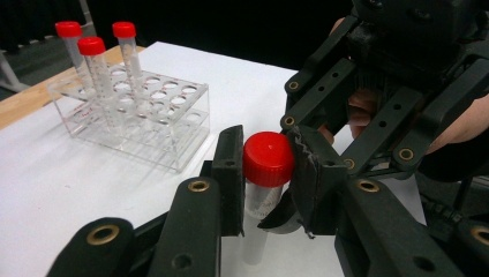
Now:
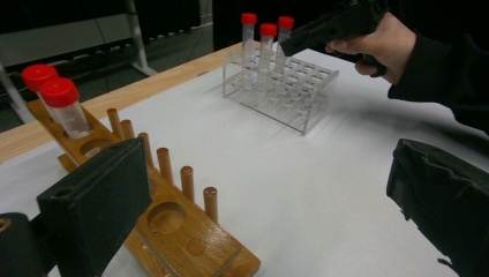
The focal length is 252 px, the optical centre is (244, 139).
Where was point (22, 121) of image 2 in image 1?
out of view
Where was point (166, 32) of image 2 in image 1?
[41, 36]
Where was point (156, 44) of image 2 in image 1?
[29, 52]
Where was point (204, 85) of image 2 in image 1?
[45, 123]
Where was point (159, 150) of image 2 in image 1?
out of view
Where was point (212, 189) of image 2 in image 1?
out of view
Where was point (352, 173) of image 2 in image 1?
hidden
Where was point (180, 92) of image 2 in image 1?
[2, 142]
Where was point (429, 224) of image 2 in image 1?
on the gripper
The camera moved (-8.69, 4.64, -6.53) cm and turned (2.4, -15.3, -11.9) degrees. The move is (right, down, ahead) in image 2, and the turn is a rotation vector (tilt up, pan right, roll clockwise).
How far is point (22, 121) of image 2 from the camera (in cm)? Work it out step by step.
Same point in image 1: out of view, so can't triangulate
Depth by eye ≈ 129.5 cm
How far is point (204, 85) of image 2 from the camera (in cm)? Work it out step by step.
Same point in image 1: (45, 123)
Lens distortion: small
With the camera's turn undone = (45, 123) rotated by (-2.4, 15.3, 11.9) degrees = (142, 107)
Disparity in x = 142 − 204 = -62 px
Pixels from centre = 142 − 244 = -102 px
Depth = (focal length × move right − pixels from centre × move ahead) ÷ disparity = (252 × (-8.69) − (-102) × (-6.53)) ÷ (-62) = (-2189.88 − 666.06) ÷ (-62) = -2855.94 ÷ (-62) = 46.1 cm
